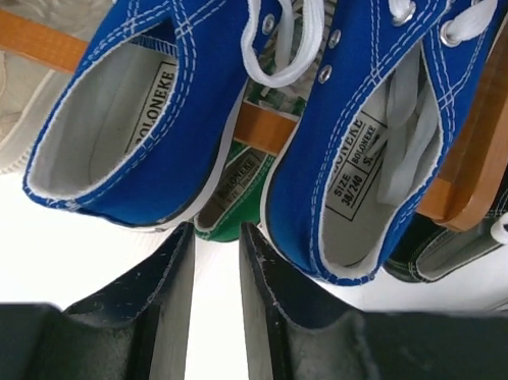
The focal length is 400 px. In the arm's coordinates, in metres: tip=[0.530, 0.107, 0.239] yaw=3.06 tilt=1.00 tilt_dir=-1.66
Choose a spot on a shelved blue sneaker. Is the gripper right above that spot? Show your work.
Shelved blue sneaker: pixel (175, 130)
Spot straight below the gripper: (217, 227)
Error right in the image ≈ -0.015 m
Error up in the image ≈ 0.035 m
Image right, in the arm's axes = (cos(yaw), sin(yaw)) = (cos(3.06), sin(3.06)) = (-0.997, 0.082)
Image up, in the arm's axes = (-sin(yaw), cos(yaw)) = (-0.082, -0.997)
Move = error right × image right + error up × image up = -0.015 × (-0.997, 0.082) + 0.035 × (-0.082, -0.997) = (0.012, -0.036) m
Goal = tip + move = (0.530, 0.107) + (0.012, -0.036) = (0.542, 0.071) m
Distance to move = √(0.012² + (-0.036)²) = 0.038 m
Lined up (within 0.02 m)? 0.038 ≥ 0.02, so no
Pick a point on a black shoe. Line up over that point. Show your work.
Black shoe: pixel (428, 252)
Spot straight below the gripper: (217, 227)
Error right in the image ≈ 0.155 m
Error up in the image ≈ -0.017 m
Image right, in the arm's axes = (cos(yaw), sin(yaw)) = (cos(3.06), sin(3.06)) = (-0.997, 0.082)
Image up, in the arm's axes = (-sin(yaw), cos(yaw)) = (-0.082, -0.997)
Move = error right × image right + error up × image up = 0.155 × (-0.997, 0.082) + (-0.017) × (-0.082, -0.997) = (-0.153, 0.030) m
Goal = tip + move = (0.530, 0.107) + (-0.153, 0.030) = (0.377, 0.137) m
Distance to move = √((-0.153)² + 0.030²) = 0.156 m
Lined up to begin with (within 0.02 m)? 0.156 ≥ 0.02, so no
